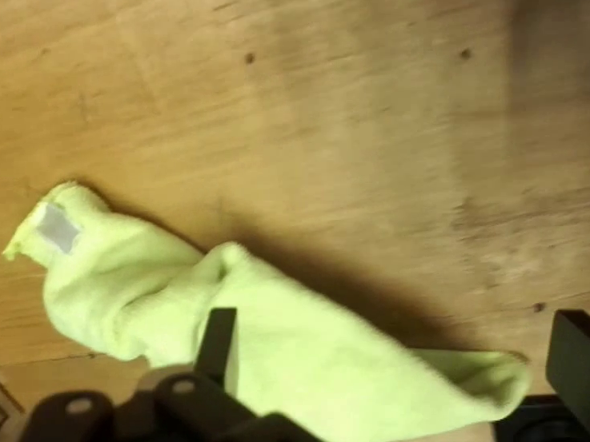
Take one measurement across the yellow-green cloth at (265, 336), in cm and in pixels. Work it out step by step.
Physical size ~ 27.6 cm
Edges: (13, 236), (478, 421)
Size in the image = sqrt((478 - 13)**2 + (421 - 236)**2) = 500 px
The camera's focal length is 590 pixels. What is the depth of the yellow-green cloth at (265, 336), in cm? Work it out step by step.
Depth = focal length * physical size / size in the image = 590 * 27.6 / 500 = 32.6 cm
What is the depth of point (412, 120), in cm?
26.4
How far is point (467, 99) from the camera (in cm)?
25.3
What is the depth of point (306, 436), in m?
0.093
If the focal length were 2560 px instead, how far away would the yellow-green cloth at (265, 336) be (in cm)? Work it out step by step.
Depth = focal length * physical size / size in the image = 2560 * 27.6 / 500 = 141.3 cm
